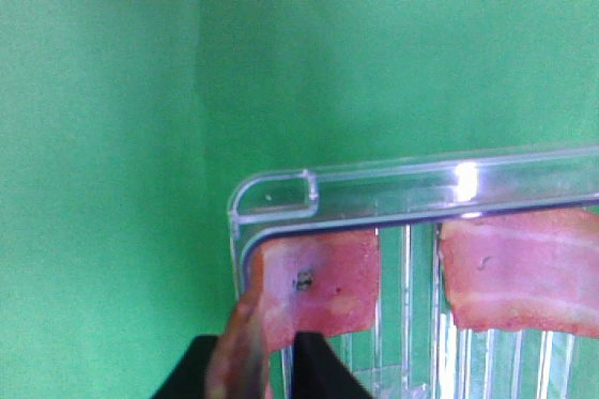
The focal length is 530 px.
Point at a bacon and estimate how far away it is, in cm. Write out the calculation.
Location: (519, 272)
Opposite edges: (519, 214), (519, 328)
Size in pixels = 328 − 214 = 114 px
Actual size ≈ 4.1 cm
Depth = focal length × actual size / size in pixels = 530 × 4.1 / 114 = 19.1 cm
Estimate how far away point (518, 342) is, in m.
0.204
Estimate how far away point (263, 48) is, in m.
0.163
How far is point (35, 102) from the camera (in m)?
0.160
